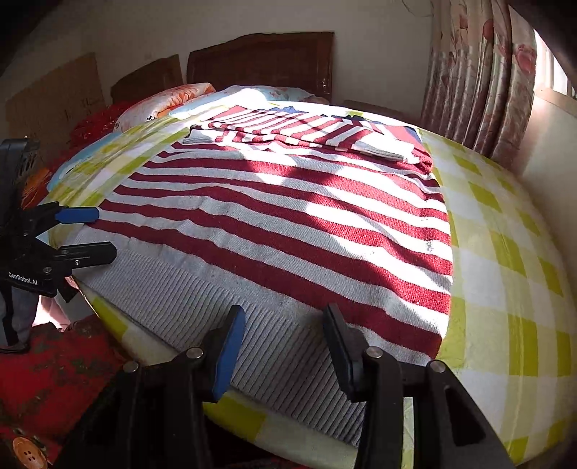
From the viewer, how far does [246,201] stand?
0.186 metres

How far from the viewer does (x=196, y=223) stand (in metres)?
0.172

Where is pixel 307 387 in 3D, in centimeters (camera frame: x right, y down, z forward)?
(1.2, 7.0, 9.7)

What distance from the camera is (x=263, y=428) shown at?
0.280 ft

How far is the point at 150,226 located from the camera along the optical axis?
177mm

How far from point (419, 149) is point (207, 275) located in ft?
1.034

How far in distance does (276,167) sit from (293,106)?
0.333m

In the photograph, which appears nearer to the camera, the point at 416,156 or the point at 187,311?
the point at 187,311

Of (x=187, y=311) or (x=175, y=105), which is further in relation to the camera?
(x=175, y=105)

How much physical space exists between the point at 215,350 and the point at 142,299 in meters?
0.091

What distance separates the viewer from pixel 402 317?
11.6 cm

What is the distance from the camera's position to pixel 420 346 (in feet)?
0.334

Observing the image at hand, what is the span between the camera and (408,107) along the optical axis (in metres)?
1.213

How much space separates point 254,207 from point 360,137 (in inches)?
7.52

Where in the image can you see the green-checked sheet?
[505, 271]

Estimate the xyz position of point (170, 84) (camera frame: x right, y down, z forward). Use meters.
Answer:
(-1.275, -1.869, 1.731)

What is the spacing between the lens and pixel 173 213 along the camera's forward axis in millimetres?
185

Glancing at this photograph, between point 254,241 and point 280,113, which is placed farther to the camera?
point 280,113
